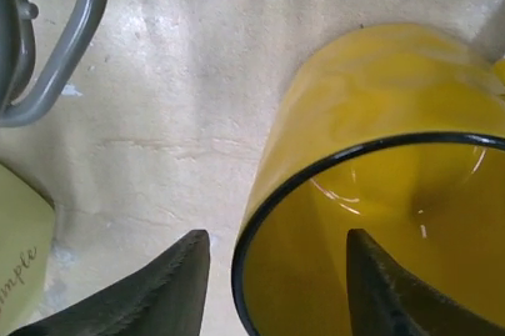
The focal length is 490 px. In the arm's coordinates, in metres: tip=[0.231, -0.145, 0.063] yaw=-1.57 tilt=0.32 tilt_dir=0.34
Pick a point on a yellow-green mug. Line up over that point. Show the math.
Yellow-green mug: pixel (369, 166)
Spot straight below the gripper: (278, 239)
Gap right in the image ≈ 0.028 m
Gap up in the image ≈ 0.000 m
Image right, in the arm's axes = (cos(yaw), sin(yaw)) = (cos(-1.57), sin(-1.57)) = (0.001, -1.000)
Image up, in the arm's axes = (-sin(yaw), cos(yaw)) = (1.000, 0.001)
Move = gap right × image right + gap up × image up = 0.028 × (0.001, -1.000) + 0.000 × (1.000, 0.001) = (0.000, -0.028) m
Target = tip + move = (0.231, -0.145) + (0.000, -0.028) = (0.231, -0.173) m
Length of the move = √(0.000² + (-0.028)²) = 0.028 m
Lined up already (within 0.02 m)? 0.028 ≥ 0.02, so no
